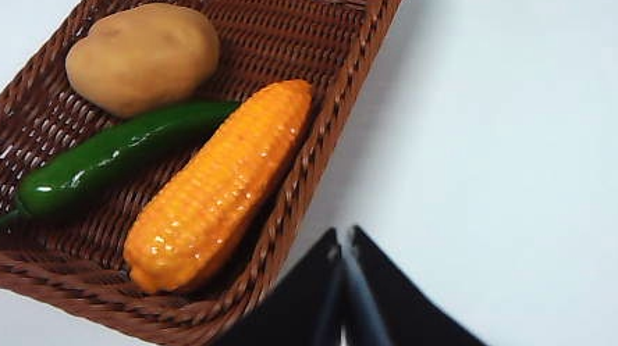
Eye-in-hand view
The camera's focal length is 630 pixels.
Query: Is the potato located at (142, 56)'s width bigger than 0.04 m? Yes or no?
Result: yes
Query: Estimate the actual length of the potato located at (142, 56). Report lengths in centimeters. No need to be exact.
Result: The longest measurement of the potato located at (142, 56) is around 9 cm.
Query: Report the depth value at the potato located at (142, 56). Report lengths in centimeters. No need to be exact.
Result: Relative to the camera, the potato located at (142, 56) sits at a depth of 36 cm.
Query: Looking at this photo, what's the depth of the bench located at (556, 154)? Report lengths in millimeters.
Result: The bench located at (556, 154) is at a depth of 378 mm.
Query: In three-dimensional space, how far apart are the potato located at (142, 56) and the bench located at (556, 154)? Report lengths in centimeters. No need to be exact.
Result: Between the potato located at (142, 56) and the bench located at (556, 154), the distance is 25 cm.
